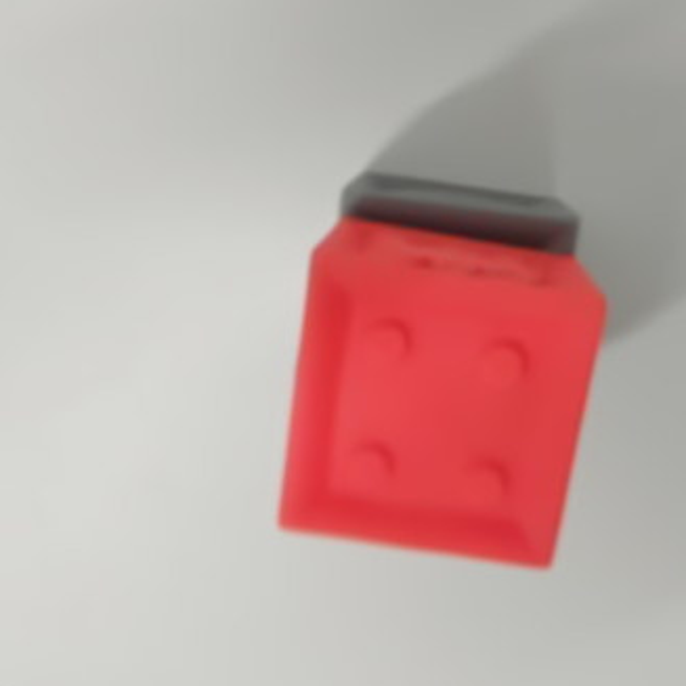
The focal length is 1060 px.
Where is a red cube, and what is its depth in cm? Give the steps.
Pixel: (449, 345)
Endpoints: (298, 368), (582, 412)
Size in the image = √((582 - 298)² + (412 - 368)²) = 287 px
Real size ≈ 5.3 cm
Depth = focal length · real size / size in the image = 1060 · 5.3 / 287 = 19.6 cm
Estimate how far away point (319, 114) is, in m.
0.283
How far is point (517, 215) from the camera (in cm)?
23.9
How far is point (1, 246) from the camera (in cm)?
29.4
